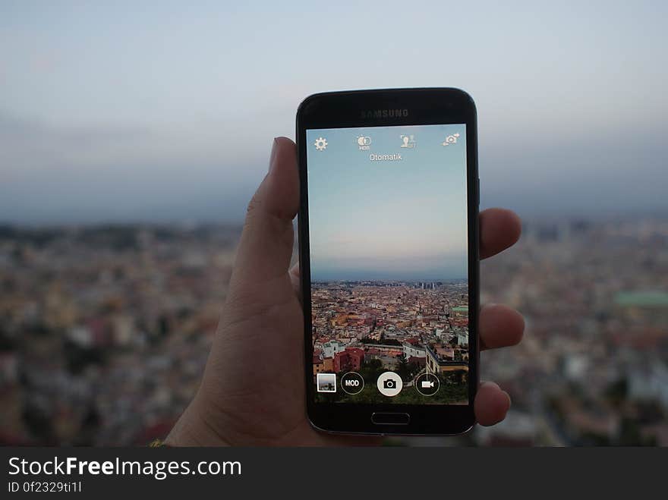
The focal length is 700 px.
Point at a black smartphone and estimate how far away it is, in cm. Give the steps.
Pixel: (388, 261)
Edges: (385, 91), (394, 431)
Apparent size = sqrt((394 - 385)**2 + (431 - 91)**2) = 340 px
Physical size ~ 13.9 cm
Distance from the camera = focal length * physical size / apparent size = 700 * 13.9 / 340 = 28.6 cm
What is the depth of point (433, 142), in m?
0.28
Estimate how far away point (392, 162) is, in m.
0.28
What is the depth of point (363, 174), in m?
0.29
